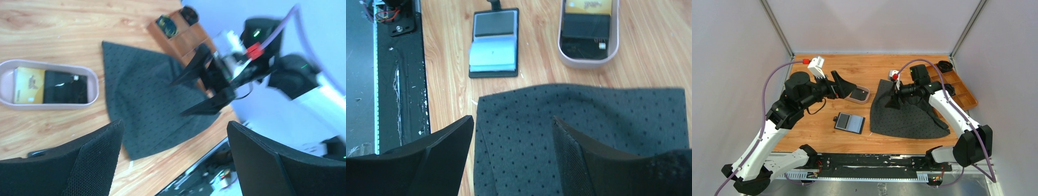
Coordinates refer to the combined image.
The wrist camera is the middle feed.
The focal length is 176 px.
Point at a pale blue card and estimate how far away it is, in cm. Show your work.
Position in the image: (492, 55)
Opposite edges: (469, 54), (516, 53)
Size in pixels = sqrt((516 - 469)**2 + (54 - 53)**2) = 47 px
True size ~ 9.8 cm
Distance = focal length * true size / size in pixels = 176 * 9.8 / 47 = 36.7 cm
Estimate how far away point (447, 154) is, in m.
0.10
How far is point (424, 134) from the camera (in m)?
0.37
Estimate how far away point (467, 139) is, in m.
0.14
